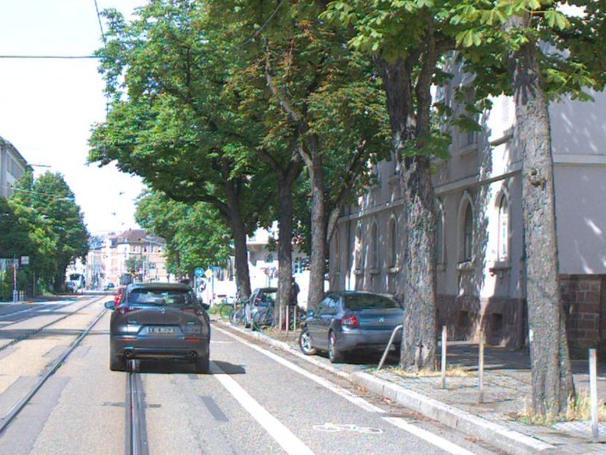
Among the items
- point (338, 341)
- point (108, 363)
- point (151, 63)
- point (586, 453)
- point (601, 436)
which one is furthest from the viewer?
point (151, 63)

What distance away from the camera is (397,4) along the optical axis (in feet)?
56.4

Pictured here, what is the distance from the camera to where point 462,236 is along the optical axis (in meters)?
34.1

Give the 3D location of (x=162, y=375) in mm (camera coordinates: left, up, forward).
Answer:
(2421, -2430, 20704)

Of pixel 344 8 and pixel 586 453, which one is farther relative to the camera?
pixel 344 8

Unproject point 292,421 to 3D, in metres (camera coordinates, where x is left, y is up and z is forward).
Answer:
(0.13, -2.18, 14.24)

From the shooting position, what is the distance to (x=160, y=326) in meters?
20.2

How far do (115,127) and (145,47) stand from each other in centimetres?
1358

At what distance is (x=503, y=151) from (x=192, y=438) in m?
19.6

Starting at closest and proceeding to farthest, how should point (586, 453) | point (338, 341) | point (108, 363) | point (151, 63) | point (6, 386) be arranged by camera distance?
point (586, 453)
point (6, 386)
point (108, 363)
point (338, 341)
point (151, 63)

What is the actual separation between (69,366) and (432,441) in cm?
1102

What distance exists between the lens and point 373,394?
62.3ft

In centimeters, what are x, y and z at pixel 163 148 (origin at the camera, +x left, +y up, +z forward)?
(563, 305, 4875)

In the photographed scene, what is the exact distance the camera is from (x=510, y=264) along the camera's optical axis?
97.1ft

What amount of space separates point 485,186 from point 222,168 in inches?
816

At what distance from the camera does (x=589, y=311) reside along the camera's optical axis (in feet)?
80.9

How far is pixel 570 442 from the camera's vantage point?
484 inches

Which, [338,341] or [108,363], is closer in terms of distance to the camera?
[108,363]

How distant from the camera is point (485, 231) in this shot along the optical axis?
1254 inches

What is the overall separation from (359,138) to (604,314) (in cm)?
992

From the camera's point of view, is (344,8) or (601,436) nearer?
(601,436)

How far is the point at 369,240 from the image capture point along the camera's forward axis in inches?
1817

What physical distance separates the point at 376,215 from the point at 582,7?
27444 mm
